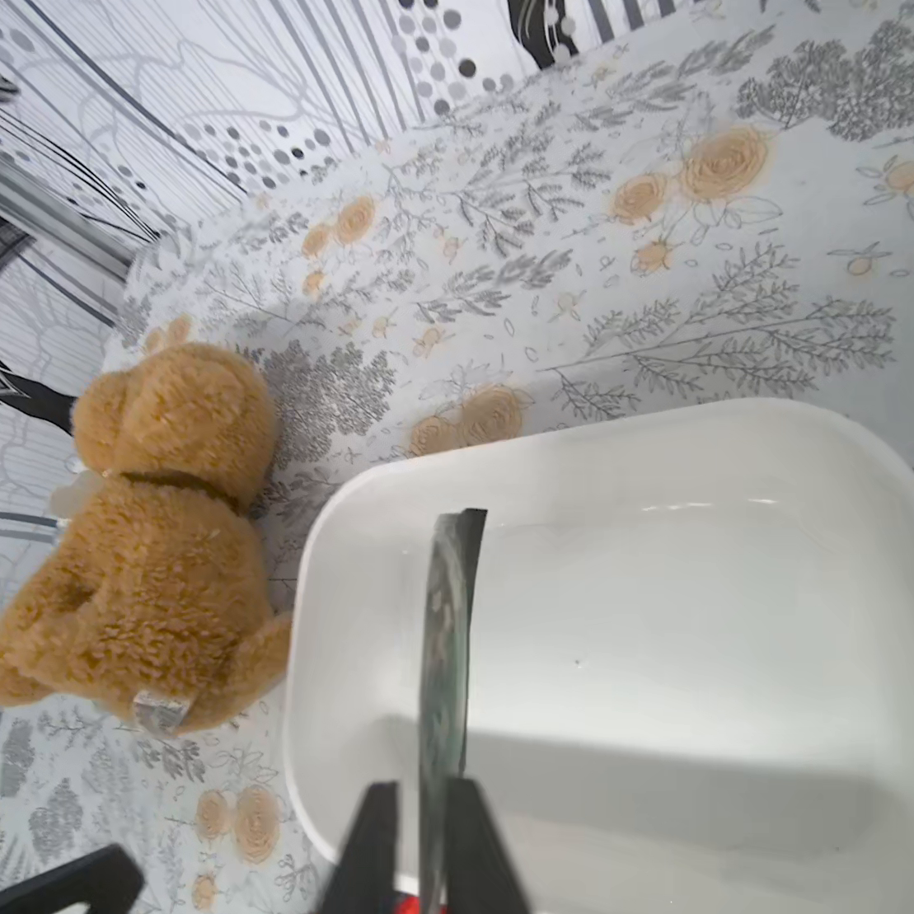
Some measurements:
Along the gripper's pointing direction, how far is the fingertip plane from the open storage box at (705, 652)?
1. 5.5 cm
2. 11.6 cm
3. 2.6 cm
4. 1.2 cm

2

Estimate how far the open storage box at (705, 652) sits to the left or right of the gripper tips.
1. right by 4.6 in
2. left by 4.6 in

1

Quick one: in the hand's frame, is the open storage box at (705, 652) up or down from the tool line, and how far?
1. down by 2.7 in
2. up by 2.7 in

1

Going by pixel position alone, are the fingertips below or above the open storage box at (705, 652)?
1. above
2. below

2

